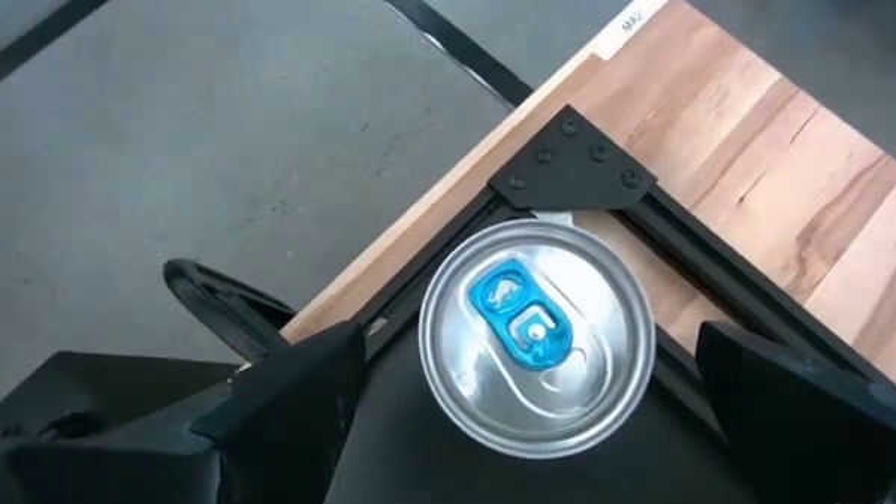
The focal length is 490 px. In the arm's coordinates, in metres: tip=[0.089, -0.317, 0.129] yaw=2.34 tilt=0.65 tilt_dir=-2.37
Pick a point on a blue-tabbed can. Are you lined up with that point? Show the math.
Blue-tabbed can: pixel (536, 334)
Going straight down, the gripper lands at: (532, 340)
Offset right in the picture ≈ 0.000 m
Offset up in the picture ≈ 0.001 m
Picture right, in the arm's axes = (cos(yaw), sin(yaw)) = (cos(2.34), sin(2.34)) = (-0.696, 0.718)
Picture up, in the arm's axes = (-sin(yaw), cos(yaw)) = (-0.718, -0.696)
Move = offset right × picture right + offset up × picture up = 0.000 × (-0.696, 0.718) + 0.001 × (-0.718, -0.696) = (-0.001, -0.001) m
Goal = tip + move = (0.089, -0.317) + (-0.001, -0.001) = (0.088, -0.318) m
Distance to move = √((-0.001)² + (-0.001)²) = 0.001 m
Lined up (within 0.02 m)? 0.001 < 0.02, so yes
